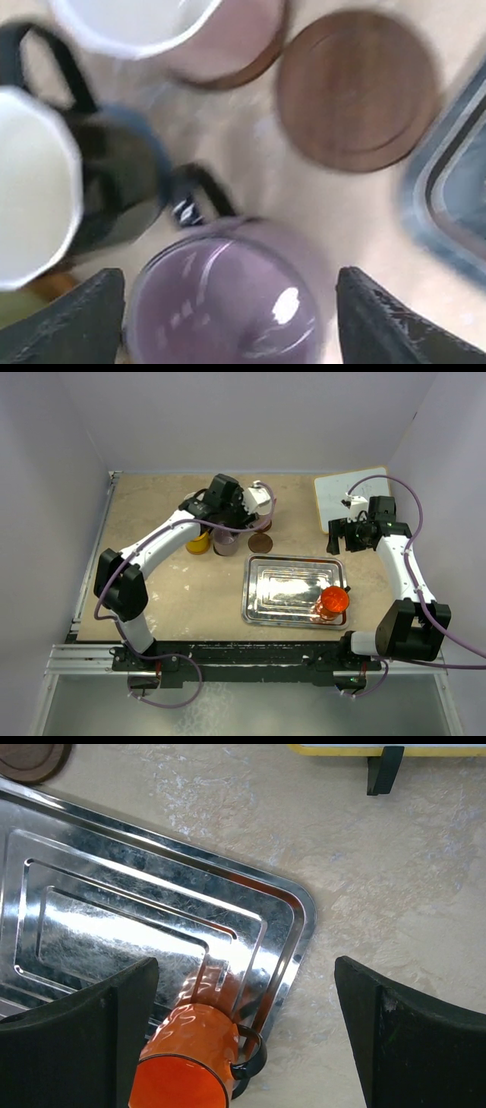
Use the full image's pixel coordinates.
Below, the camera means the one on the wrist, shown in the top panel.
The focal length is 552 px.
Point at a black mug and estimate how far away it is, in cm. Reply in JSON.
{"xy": [15, 184], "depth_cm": 26.0}
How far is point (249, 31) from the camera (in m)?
0.248
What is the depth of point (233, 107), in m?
0.324
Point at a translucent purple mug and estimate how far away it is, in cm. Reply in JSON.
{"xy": [225, 332], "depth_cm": 30.3}
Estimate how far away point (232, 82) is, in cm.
31.8
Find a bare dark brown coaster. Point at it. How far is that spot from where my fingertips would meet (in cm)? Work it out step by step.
Where the fingertips would meet: pixel (229, 280), depth ≈ 14.8 cm
Bare dark brown coaster: pixel (356, 89), depth ≈ 30.1 cm
Forward = object depth - fingertip depth = 30.1 - 14.8 = 15.3 cm
Right of the fingertips ≈ 6.1 cm
Down from the fingertips ≈ -7.9 cm
Straight-line distance = sqrt(forward^2 + right^2 + down^2) = sqrt(15.3^2 + 6.1^2 + (-7.9)^2) = 18.3 cm
